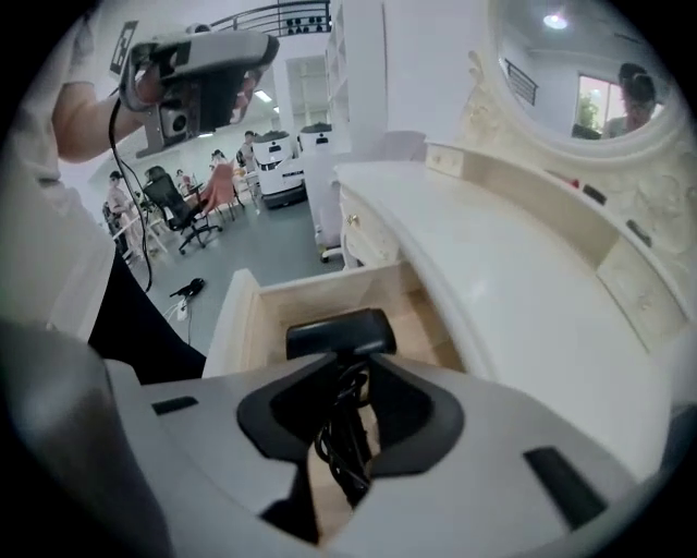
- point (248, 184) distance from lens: 94.0 inches
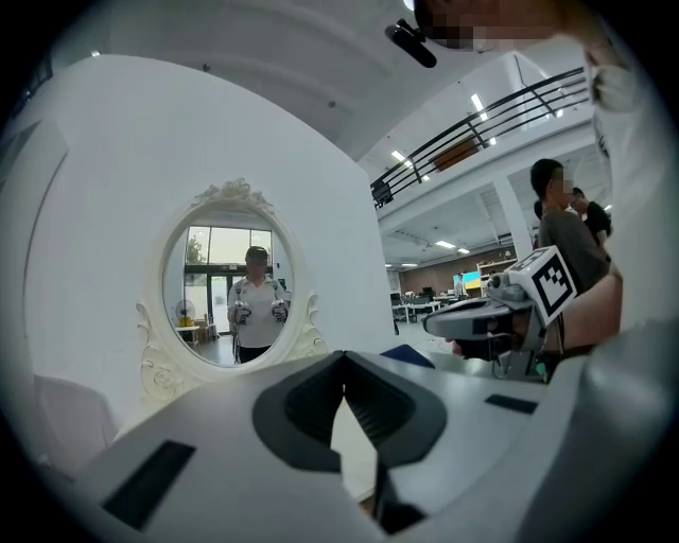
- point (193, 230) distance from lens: 16.6 inches
